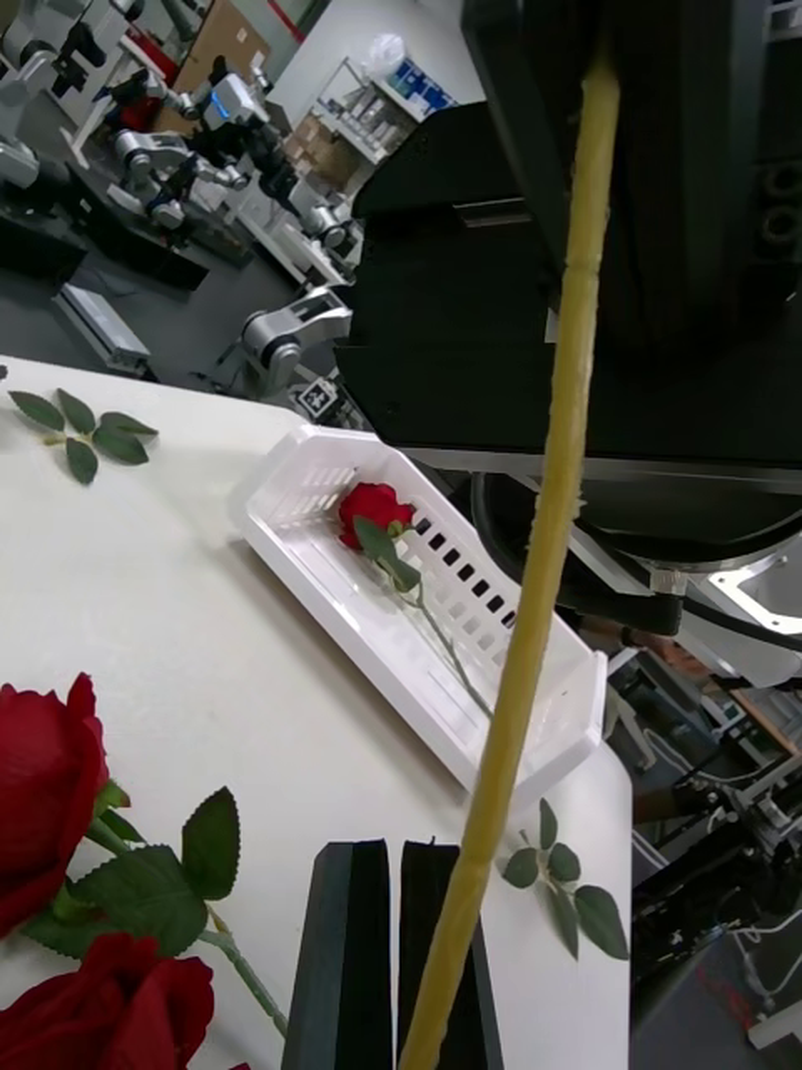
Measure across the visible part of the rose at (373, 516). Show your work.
True size ≈ 8.1 cm
Endpoints: (340, 516), (411, 516)
Size in the image = 411 - 340 = 71 px
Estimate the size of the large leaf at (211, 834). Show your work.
True size ≈ 4.3 cm
Endpoints: (211, 796), (211, 900)
Size in the image = 900 - 796 = 104 px
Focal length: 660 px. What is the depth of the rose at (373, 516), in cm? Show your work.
Depth = focal length × true size / size in the image = 660 × 8.1 / 71 = 75.3 cm
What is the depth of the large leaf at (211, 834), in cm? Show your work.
Depth = focal length × true size / size in the image = 660 × 4.3 / 104 = 27.3 cm
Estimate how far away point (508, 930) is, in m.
0.469
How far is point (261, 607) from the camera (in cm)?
54.9
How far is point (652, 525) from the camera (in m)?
0.158
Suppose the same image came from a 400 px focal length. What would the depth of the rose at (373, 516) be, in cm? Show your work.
Depth = focal length × true size / size in the image = 400 × 8.1 / 71 = 45.6 cm
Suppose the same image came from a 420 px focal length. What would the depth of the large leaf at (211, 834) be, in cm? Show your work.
Depth = focal length × true size / size in the image = 420 × 4.3 / 104 = 17.4 cm
